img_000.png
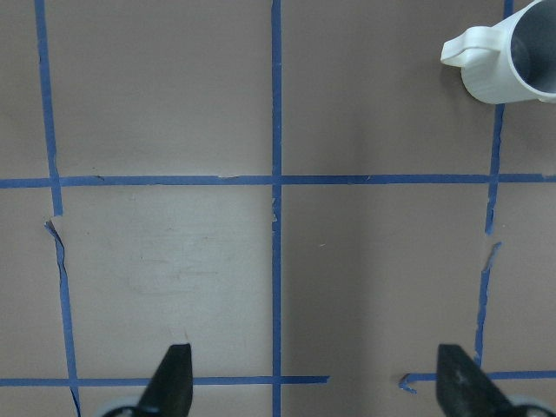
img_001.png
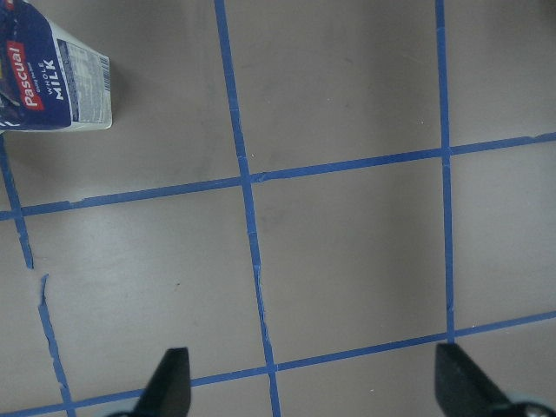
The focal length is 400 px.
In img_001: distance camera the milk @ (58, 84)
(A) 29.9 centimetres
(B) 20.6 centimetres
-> A
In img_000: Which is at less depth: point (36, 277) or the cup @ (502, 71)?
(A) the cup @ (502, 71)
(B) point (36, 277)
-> A
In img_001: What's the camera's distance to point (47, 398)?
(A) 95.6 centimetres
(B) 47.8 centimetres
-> B
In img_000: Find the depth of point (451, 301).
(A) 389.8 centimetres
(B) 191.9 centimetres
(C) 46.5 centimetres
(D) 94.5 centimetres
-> C
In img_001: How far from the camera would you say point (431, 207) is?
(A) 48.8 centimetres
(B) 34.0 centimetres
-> A
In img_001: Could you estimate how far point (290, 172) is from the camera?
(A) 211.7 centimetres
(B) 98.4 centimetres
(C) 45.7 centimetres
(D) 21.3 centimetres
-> C
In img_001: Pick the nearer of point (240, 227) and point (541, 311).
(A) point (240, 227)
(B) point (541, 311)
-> A
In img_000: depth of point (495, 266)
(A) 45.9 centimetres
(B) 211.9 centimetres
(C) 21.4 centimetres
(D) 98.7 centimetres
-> A
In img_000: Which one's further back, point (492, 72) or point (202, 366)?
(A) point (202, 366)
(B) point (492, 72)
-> A
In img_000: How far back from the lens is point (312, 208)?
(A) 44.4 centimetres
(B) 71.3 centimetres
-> A
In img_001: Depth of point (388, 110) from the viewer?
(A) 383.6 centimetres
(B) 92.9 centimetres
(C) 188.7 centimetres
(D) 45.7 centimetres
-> D
